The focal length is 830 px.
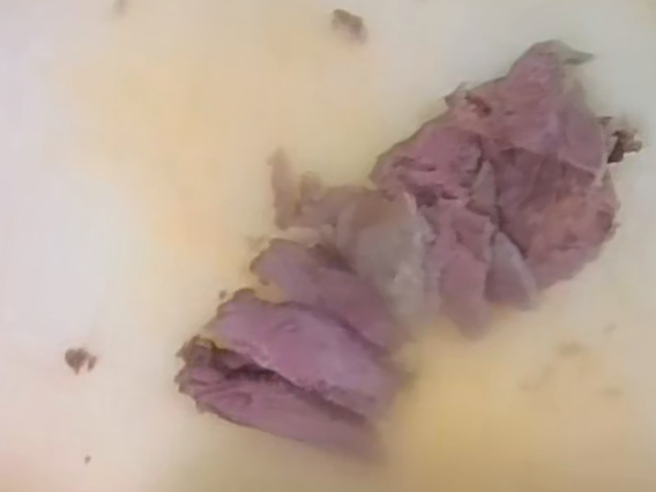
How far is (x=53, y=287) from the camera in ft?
0.791

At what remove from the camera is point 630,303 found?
8.58 inches

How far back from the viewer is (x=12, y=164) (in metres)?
0.242

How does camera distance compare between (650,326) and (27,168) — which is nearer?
(650,326)

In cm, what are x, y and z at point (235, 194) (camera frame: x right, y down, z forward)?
(-2.6, -1.4, 23.1)

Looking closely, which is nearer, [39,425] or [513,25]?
[513,25]

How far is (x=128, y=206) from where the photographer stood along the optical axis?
0.237m

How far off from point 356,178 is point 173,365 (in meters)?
0.073

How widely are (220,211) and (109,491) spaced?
3.44 inches

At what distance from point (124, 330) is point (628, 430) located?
0.143 meters

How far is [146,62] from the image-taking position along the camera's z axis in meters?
0.231

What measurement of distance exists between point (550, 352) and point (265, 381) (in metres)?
0.077

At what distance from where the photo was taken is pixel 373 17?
218 mm

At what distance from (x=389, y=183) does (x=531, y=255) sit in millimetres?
41

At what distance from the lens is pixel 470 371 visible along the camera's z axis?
0.729 ft

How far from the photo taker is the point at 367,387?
219 mm

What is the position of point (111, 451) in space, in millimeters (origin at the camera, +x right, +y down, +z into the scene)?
(-62, 59, 241)

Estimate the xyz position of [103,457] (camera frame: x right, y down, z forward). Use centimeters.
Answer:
(-6.5, 6.1, 24.2)

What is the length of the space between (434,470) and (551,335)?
4.9 centimetres

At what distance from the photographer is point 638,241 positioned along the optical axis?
21.5cm
